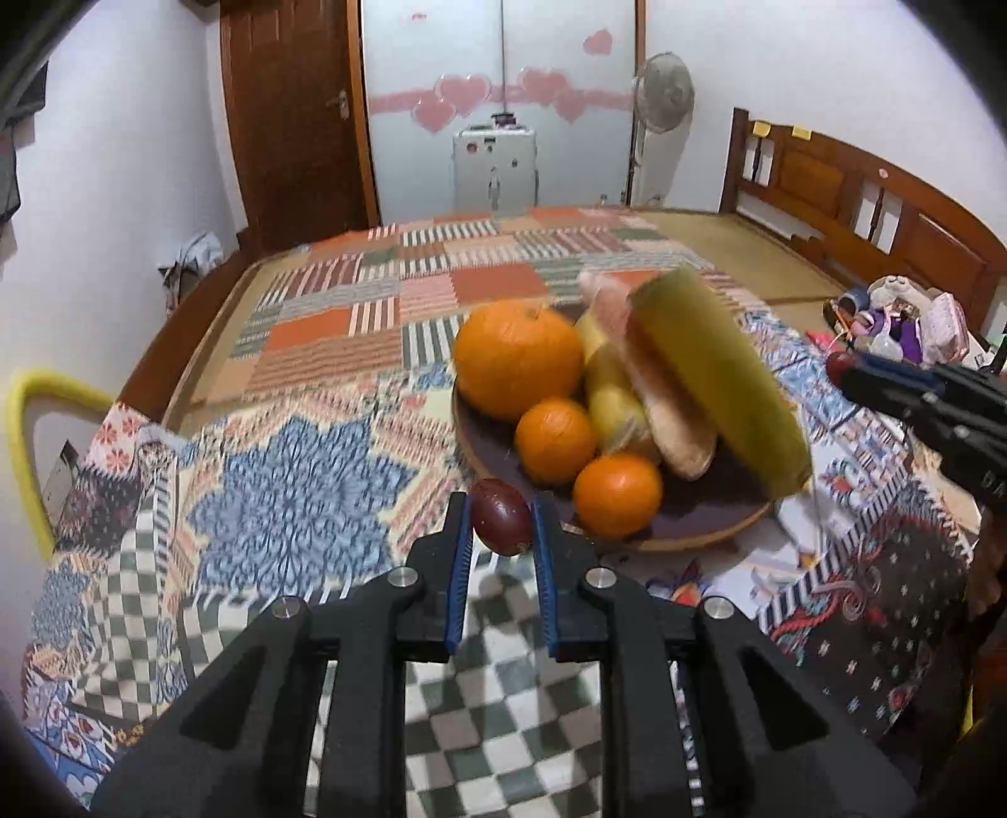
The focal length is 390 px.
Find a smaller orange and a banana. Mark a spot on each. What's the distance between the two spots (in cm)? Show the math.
Smaller orange: pixel (554, 435), depth ≈ 15.8 cm
Banana: pixel (680, 313), depth ≈ 13.6 cm
Difference in the image plane ≈ 6.7 cm
Depth difference = 15.8 - 13.6 = 2.2 cm
Distance = √(difference in the image plane² + depth difference²) = √(6.7² + 2.2²) = 7.1 cm
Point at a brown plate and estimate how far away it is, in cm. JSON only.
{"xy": [700, 512], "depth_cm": 15.2}
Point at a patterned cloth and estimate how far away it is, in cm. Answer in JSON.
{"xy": [309, 489], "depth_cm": 19.1}
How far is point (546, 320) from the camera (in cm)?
18.6
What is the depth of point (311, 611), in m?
0.065
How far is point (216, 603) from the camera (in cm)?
12.4
